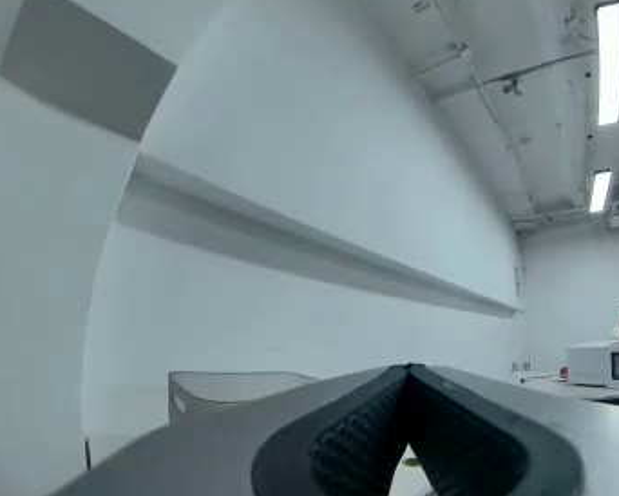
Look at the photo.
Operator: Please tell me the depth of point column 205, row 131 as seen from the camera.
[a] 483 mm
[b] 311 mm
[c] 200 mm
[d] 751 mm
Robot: [d] 751 mm
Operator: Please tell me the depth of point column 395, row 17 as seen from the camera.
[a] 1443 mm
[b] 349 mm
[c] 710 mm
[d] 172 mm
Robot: [a] 1443 mm
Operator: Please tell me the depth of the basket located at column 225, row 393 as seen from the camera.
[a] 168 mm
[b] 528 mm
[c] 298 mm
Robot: [b] 528 mm
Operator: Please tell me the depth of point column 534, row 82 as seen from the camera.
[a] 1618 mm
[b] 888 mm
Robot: [a] 1618 mm
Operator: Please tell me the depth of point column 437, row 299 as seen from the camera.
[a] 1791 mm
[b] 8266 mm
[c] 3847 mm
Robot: [a] 1791 mm
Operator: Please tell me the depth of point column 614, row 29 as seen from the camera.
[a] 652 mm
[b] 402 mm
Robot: [a] 652 mm
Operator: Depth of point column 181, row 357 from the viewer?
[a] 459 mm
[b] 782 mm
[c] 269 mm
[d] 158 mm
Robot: [b] 782 mm
